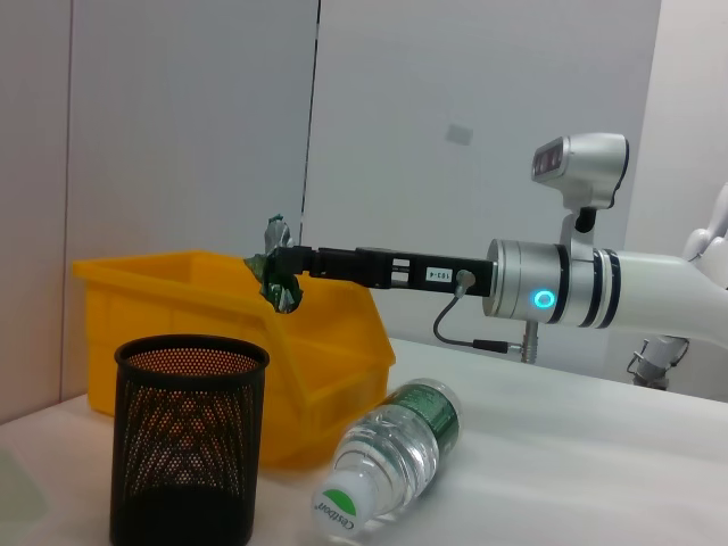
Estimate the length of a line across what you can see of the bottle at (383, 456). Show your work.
Real size ≈ 6.0 cm
Edge pixels: (352, 425), (421, 494)
Size in pixels = sqrt((421 - 352)^2 + (494 - 425)^2) = 98 px
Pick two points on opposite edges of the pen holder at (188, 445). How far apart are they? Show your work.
Real size ≈ 7.6 cm
Edge pixels: (113, 438), (260, 443)
Size in pixels = sqrt((260 - 113)^2 + (443 - 438)^2) = 147 px
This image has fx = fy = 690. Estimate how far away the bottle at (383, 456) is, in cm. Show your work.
Distance = focal length * real size / size in pixels = 690 * 6.0 / 98 = 42.2 cm
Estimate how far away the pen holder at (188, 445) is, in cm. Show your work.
Distance = focal length * real size / size in pixels = 690 * 7.6 / 147 = 35.7 cm
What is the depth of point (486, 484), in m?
0.50
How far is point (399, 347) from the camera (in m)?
0.85
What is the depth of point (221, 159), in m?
0.73
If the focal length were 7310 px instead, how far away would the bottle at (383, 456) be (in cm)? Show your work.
Distance = focal length * real size / size in pixels = 7310 * 6.0 / 98 = 447.6 cm
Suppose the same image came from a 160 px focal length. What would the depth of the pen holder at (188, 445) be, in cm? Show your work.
Distance = focal length * real size / size in pixels = 160 * 7.6 / 147 = 8.3 cm
